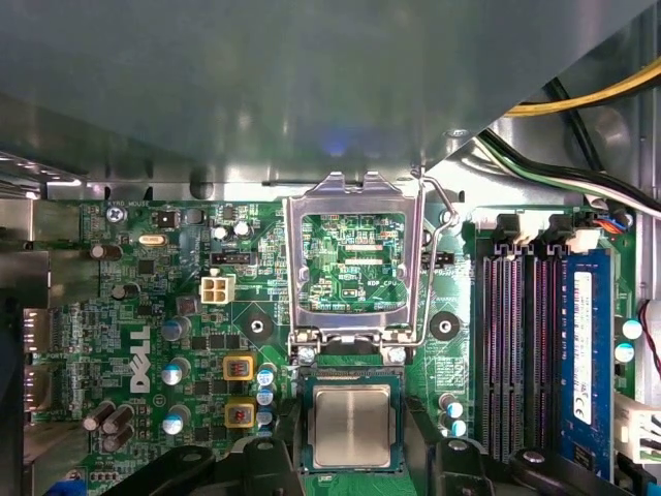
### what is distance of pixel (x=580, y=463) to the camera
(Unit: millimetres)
Depth: 146 mm.

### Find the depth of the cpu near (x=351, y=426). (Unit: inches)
6 in or so.

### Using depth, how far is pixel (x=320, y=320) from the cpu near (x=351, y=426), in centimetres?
Around 4 cm.

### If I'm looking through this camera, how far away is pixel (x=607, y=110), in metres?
Roughly 0.18 m from the viewpoint.

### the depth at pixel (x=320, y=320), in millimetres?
Roughly 160 mm from the viewpoint.

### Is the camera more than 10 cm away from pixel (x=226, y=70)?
No

